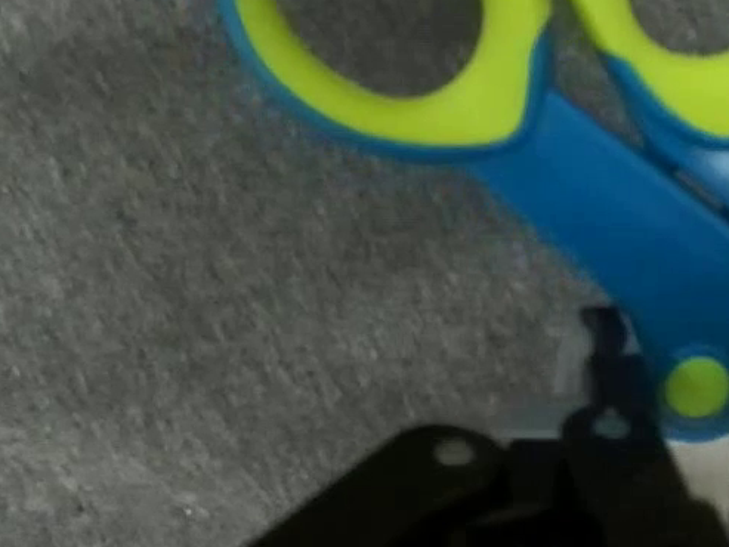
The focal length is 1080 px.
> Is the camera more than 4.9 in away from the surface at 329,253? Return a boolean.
True
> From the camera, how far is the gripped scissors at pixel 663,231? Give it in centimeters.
14.7 cm.
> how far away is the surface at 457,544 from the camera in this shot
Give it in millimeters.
113 mm.
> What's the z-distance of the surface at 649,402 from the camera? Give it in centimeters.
13.2 cm.
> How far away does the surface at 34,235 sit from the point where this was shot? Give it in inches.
9.3 in.
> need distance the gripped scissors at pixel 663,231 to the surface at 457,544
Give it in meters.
0.058 m.
